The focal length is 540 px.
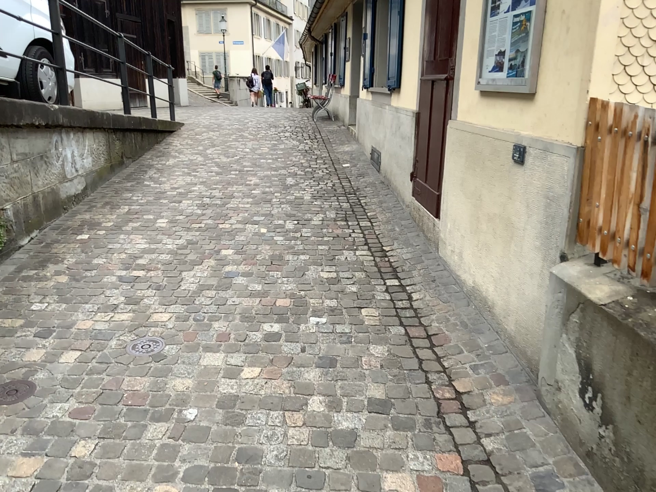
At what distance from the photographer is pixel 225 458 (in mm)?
1979

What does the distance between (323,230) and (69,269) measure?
190 centimetres

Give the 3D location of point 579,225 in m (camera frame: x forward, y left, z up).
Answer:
(2.08, -0.98, 0.08)

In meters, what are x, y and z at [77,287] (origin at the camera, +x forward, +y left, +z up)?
(3.34, 1.51, -0.25)

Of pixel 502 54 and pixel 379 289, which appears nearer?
pixel 502 54

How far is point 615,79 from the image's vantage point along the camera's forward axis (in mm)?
1944

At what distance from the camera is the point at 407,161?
4898mm

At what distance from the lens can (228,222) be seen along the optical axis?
463cm

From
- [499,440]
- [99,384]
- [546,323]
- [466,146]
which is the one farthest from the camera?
[466,146]

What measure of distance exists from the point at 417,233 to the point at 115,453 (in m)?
2.92

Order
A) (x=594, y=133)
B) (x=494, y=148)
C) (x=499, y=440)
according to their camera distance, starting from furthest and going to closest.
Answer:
1. (x=494, y=148)
2. (x=499, y=440)
3. (x=594, y=133)

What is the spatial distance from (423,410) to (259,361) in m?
0.80

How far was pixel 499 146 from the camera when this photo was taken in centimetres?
278

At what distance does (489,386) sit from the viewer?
2422 mm

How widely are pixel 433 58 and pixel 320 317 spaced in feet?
7.19

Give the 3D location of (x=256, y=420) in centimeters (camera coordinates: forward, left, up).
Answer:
(219, 27, -70)

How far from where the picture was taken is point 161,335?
111 inches

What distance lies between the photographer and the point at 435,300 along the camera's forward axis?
3.23m

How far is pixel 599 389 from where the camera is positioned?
185 centimetres

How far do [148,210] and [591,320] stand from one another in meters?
4.00

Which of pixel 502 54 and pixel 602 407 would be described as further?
pixel 502 54

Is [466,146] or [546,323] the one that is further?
[466,146]

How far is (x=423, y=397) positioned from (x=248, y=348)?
34.8 inches
